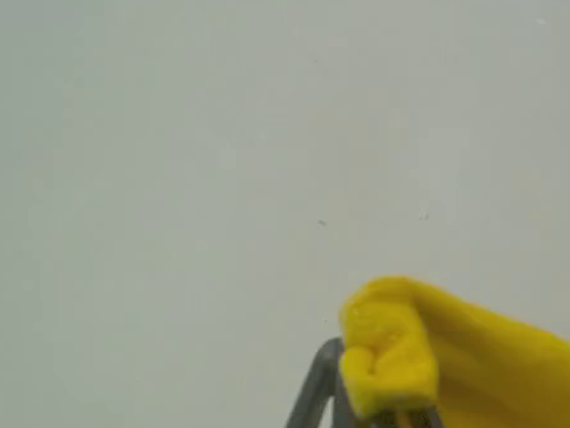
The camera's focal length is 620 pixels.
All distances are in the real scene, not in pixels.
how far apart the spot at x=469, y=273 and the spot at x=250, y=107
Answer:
Approximately 17 centimetres.
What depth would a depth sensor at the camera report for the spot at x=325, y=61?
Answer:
Approximately 40 centimetres.
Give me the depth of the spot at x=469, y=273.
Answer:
Approximately 37 centimetres.
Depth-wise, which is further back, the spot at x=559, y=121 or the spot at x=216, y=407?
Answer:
The spot at x=559, y=121.
